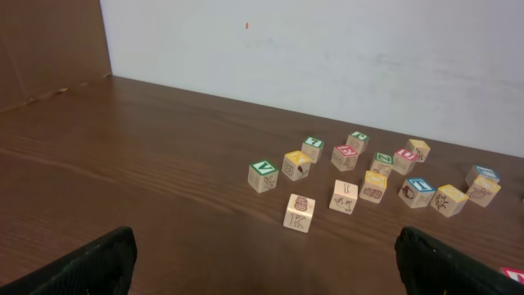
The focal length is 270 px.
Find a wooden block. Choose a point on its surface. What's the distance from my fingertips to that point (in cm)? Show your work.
Where the fingertips would meet: pixel (261, 241), depth ≈ 9.5 cm
Wooden block: pixel (450, 199), depth ≈ 35.9 cm
Ahead = object depth − fingertip depth = 35.9 − 9.5 = 26.4 cm
Right of the fingertips ≈ 25.6 cm
Down from the fingertips ≈ 3.7 cm
Straight-line distance = √(ahead² + right² + down²) = √(26.4² + 25.6² + 3.7²) = 37.0 cm
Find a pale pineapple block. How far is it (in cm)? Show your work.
Location: (373, 188)
Edges: (369, 200), (377, 174)
Size in pixels = √((377 − 369)² + (200 − 174)²) = 27 px
Real size ≈ 3.8 cm
Distance = focal length × real size / size in pixels = 270 × 3.8 / 27 = 38.0 cm
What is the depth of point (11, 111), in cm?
47.4
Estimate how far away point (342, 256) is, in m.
0.295
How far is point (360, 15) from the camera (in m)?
0.502
